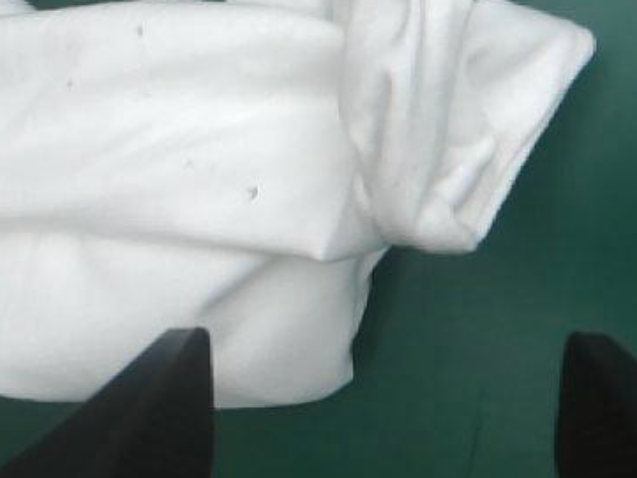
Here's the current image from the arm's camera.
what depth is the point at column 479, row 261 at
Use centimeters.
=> roughly 24.0 centimeters
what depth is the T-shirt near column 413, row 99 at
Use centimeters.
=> roughly 16.1 centimeters
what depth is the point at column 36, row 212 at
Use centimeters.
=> roughly 23.5 centimeters
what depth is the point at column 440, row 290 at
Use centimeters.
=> roughly 24.5 centimeters
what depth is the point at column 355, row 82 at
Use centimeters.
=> roughly 16.7 centimeters
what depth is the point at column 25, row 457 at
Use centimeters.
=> roughly 8.9 centimeters
